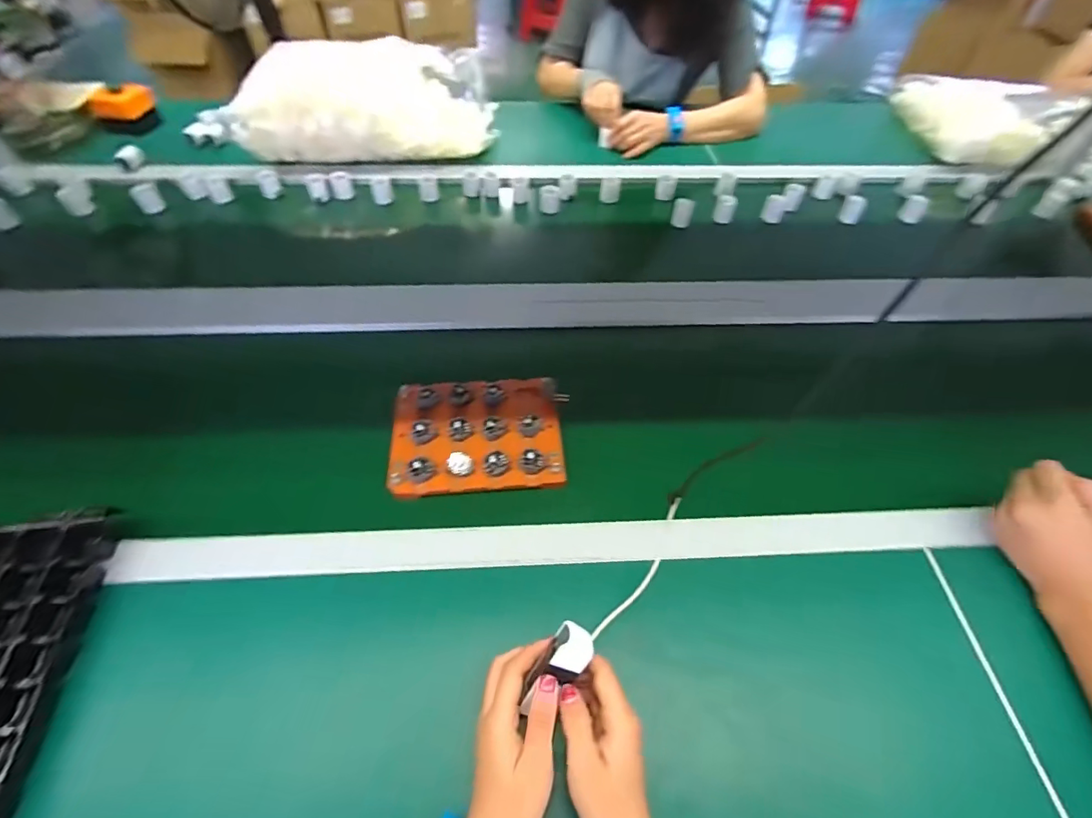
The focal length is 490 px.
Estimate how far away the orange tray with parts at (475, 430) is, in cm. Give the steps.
Edge pixels: (389, 445), (562, 437)
Real size ≈ 20.0 cm
Size in pixels = √((562 - 389)² + (445 - 437)²) = 173 px
Depth = focal length · real size / size in pixels = 490 · 20.0 / 173 = 56.6 cm
